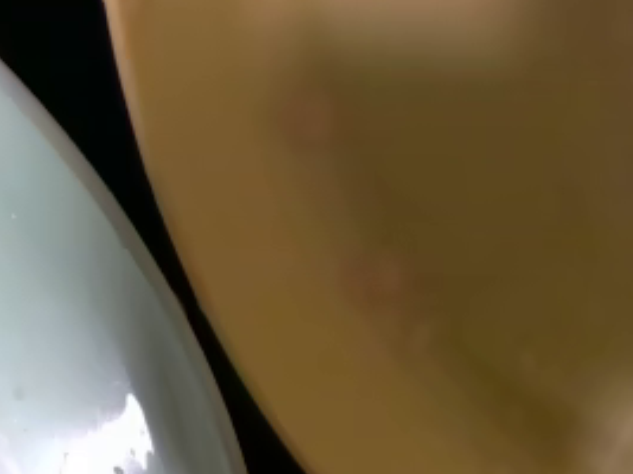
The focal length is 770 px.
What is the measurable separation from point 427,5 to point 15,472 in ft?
0.242

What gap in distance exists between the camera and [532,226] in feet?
0.276

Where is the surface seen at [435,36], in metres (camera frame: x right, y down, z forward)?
(0.011, -0.020, 0.080)

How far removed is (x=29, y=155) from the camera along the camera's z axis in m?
0.086

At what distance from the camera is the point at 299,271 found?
8.1 cm

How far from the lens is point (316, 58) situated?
79 mm

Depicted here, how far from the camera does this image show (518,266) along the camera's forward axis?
0.278ft

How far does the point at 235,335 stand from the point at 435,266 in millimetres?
22

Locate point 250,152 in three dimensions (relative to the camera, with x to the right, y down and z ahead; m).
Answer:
(-0.007, -0.009, 0.080)

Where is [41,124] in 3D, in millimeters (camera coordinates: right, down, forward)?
(-31, -13, 86)

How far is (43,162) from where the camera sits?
0.086m

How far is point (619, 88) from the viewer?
0.082 m

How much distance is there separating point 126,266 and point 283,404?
0.024 metres

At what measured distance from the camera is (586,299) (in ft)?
0.281

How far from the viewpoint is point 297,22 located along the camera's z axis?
0.078 meters

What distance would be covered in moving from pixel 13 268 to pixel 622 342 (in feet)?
0.228

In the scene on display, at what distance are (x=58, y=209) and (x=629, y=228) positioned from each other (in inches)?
2.46

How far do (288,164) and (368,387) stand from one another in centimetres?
2.5
